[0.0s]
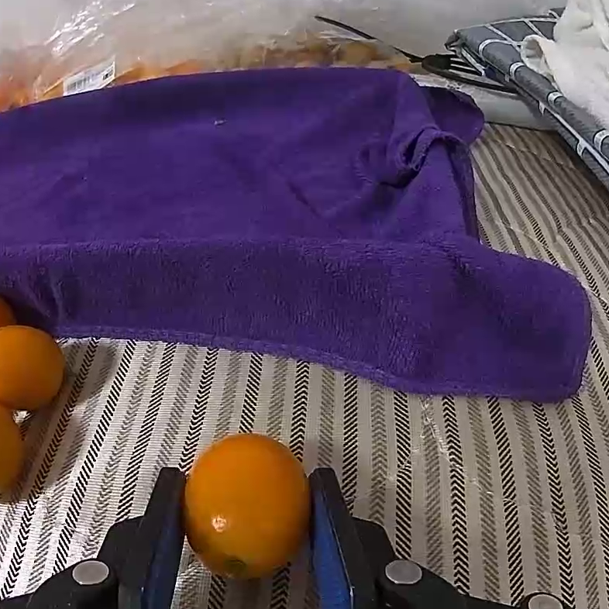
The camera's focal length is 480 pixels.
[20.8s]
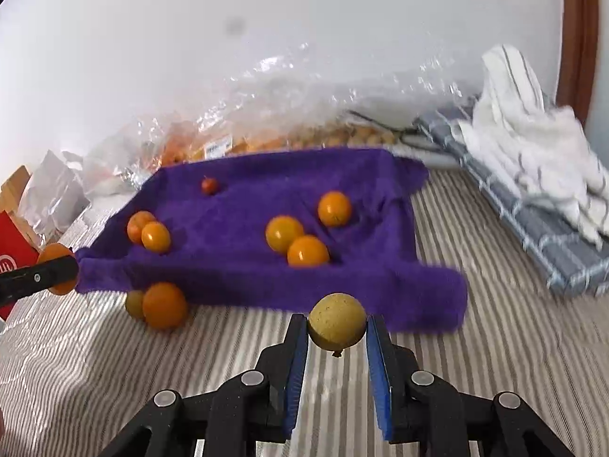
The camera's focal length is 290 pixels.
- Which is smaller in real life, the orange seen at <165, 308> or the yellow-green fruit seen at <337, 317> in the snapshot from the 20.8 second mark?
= yellow-green fruit
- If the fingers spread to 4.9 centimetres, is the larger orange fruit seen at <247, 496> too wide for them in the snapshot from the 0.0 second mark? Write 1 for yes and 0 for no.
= 0
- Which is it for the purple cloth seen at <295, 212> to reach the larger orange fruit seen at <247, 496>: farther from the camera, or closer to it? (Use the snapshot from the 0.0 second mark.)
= closer
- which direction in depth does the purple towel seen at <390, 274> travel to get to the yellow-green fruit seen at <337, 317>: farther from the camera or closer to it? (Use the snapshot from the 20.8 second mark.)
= closer
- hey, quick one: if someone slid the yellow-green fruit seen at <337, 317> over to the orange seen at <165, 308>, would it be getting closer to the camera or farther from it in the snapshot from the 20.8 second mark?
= farther
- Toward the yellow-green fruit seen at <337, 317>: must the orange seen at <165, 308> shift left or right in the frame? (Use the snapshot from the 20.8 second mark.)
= right
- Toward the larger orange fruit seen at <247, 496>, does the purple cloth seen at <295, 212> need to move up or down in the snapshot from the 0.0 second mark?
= down
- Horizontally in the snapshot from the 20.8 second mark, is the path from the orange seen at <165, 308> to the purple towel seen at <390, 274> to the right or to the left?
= right
